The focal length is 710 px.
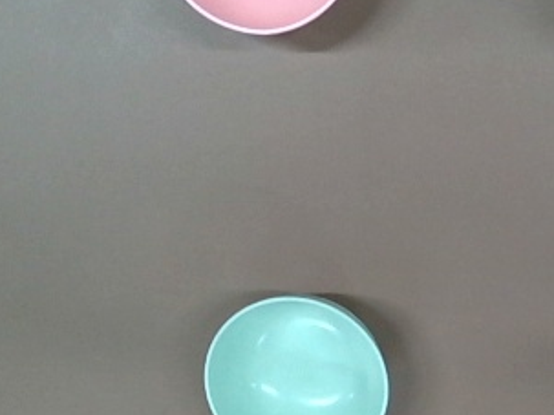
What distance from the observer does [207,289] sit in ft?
1.878

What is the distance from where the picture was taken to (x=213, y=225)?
56.1cm

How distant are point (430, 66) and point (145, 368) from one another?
332mm

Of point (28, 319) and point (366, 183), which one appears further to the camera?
point (28, 319)

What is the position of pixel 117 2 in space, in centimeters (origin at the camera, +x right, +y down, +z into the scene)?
(-11.2, -14.8, 54.9)

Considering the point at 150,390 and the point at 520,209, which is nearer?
the point at 520,209

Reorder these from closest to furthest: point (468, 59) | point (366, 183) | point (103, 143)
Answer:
1. point (468, 59)
2. point (366, 183)
3. point (103, 143)

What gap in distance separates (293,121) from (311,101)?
0.020 m

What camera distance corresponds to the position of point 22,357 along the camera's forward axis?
62.3 cm

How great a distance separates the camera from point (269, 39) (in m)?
0.525

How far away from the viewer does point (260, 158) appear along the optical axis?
0.542 m

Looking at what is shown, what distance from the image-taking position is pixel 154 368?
1.958 ft

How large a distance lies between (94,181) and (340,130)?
197mm

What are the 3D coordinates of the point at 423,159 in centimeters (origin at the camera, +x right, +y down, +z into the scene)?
(10.7, -3.5, 51.1)

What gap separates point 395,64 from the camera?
1.656 ft

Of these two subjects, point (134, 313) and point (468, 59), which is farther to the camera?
point (134, 313)

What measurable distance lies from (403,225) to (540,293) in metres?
0.115

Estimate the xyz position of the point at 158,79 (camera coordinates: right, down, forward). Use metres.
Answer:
(-0.085, -0.094, 0.551)

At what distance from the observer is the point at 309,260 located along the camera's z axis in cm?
54.7

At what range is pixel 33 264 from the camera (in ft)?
1.982

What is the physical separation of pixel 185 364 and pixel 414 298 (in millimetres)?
195

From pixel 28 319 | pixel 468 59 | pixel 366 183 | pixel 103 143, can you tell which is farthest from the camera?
pixel 28 319

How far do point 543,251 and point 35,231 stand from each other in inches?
15.62
